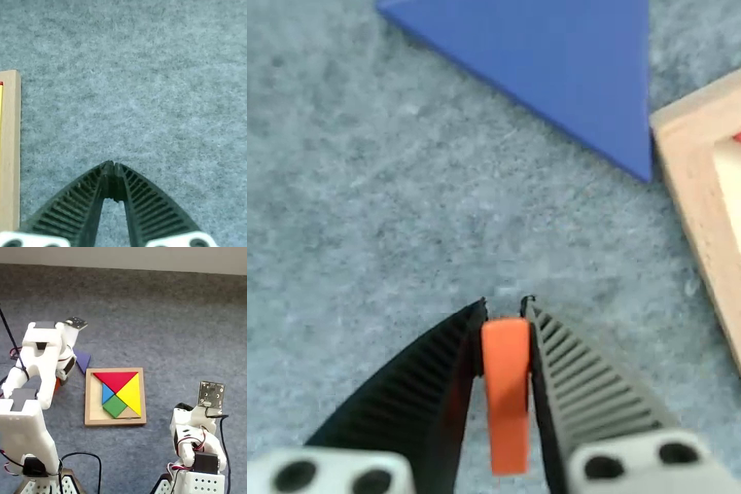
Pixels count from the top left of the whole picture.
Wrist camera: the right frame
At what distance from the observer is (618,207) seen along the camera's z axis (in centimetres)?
11.2

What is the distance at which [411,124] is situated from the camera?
0.101 m

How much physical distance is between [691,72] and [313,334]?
4.62 inches

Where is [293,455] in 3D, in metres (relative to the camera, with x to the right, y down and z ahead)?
(-0.032, 0.033, 0.076)

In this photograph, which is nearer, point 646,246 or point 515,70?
point 515,70

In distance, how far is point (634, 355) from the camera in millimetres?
142

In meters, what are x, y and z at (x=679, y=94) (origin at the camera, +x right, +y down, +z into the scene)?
(0.039, -0.033, 0.098)

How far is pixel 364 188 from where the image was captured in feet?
0.360

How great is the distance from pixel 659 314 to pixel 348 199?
90mm

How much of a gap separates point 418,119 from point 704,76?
0.061m

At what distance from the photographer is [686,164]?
9.7cm

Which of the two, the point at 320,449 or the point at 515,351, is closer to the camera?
the point at 320,449

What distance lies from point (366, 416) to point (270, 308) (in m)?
0.057

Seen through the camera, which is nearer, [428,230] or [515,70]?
[515,70]

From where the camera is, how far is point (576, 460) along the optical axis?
73 millimetres

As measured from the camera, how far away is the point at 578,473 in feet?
0.233

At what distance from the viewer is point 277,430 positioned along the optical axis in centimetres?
15.7
